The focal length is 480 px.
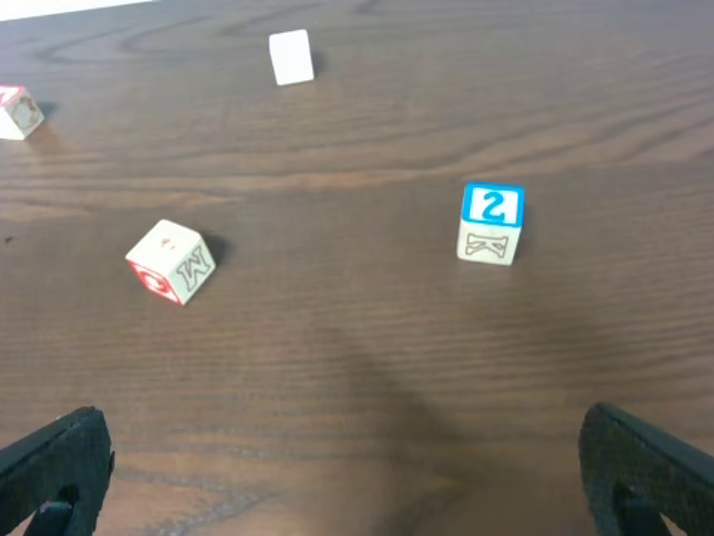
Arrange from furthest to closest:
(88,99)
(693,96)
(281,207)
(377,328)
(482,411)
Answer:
(88,99) > (693,96) > (281,207) > (377,328) > (482,411)

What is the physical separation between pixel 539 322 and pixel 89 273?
0.840 feet

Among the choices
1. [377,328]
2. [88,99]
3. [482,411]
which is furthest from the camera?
[88,99]

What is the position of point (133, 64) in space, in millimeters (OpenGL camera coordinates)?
(-213, 193, -446)

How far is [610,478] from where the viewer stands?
8.4 centimetres

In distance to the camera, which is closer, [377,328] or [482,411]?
[482,411]

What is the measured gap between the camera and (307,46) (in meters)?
0.38

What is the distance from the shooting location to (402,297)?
255 mm

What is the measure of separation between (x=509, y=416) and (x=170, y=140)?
0.997ft

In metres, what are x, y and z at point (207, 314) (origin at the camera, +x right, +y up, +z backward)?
(-0.081, -0.025, -0.259)

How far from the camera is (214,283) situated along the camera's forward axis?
0.27 m

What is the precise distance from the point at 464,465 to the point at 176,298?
16.8 cm

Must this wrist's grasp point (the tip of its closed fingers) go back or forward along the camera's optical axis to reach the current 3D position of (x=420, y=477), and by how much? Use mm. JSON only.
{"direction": "forward", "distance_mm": 105}

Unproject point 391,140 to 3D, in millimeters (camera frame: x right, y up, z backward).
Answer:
(24, 89, -337)

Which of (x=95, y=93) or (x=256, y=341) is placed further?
(x=95, y=93)

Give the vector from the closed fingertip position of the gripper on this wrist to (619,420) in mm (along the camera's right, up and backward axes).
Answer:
(49, 8, 10)

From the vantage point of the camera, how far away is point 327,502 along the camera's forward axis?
196 millimetres

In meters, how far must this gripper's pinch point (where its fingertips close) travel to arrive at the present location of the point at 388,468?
0.12

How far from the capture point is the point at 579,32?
0.41 m

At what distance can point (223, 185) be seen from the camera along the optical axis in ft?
1.06

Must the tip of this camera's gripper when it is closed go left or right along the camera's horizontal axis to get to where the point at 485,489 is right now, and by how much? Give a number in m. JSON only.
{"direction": "right", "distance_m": 0.055}

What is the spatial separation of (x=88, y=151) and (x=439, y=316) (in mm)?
299

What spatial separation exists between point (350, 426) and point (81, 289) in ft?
0.60

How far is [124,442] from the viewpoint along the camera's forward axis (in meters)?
0.22

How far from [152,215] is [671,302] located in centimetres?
30.2

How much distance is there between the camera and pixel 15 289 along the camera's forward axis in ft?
0.93

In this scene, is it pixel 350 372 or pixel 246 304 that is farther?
pixel 246 304
